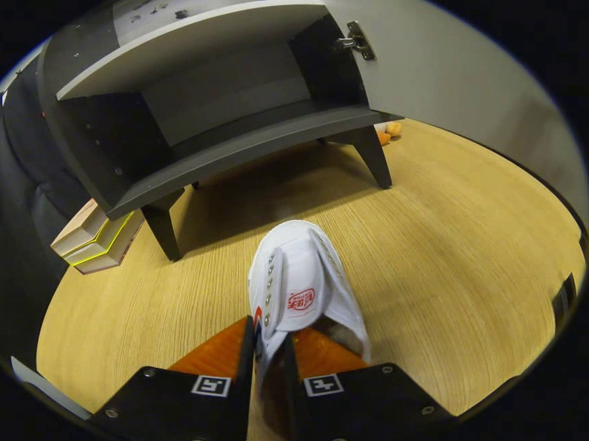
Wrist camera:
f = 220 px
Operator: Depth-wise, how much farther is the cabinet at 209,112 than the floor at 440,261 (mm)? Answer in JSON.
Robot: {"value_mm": 188}
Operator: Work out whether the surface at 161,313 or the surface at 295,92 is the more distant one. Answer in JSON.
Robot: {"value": "surface at 295,92"}
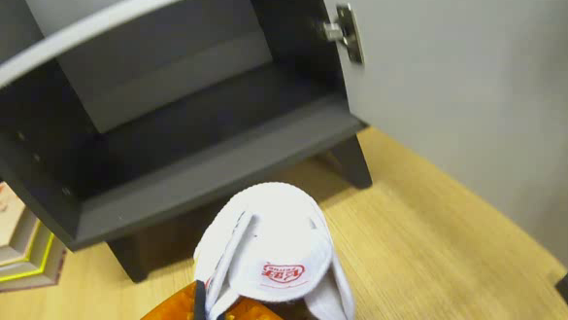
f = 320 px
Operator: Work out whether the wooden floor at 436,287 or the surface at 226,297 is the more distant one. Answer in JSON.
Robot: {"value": "wooden floor at 436,287"}
